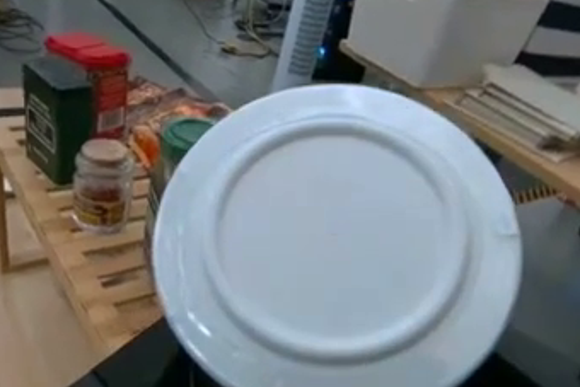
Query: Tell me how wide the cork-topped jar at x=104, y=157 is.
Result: Best guess: 1.5 inches.
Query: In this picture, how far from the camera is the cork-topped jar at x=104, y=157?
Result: Estimated at 14.7 inches.
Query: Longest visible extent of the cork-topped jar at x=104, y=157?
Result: I'd say 2.6 inches.
